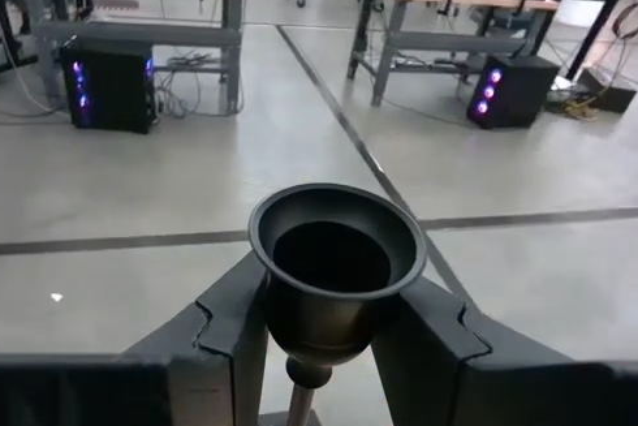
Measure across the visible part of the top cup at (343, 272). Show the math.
True span ≈ 3.5 cm
Endpoints: (325, 183), (360, 349)
Apparent span = √((360 - 325)² + (349 - 183)²) = 170 px
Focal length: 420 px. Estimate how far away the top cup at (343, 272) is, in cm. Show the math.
Distance = focal length × true span / apparent span = 420 × 3.5 / 170 = 8.6 cm
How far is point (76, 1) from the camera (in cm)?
269.1
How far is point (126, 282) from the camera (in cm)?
164.0
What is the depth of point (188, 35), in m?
2.538
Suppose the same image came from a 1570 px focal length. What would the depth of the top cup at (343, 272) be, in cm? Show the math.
Distance = focal length × true span / apparent span = 1570 × 3.5 / 170 = 32.3 cm
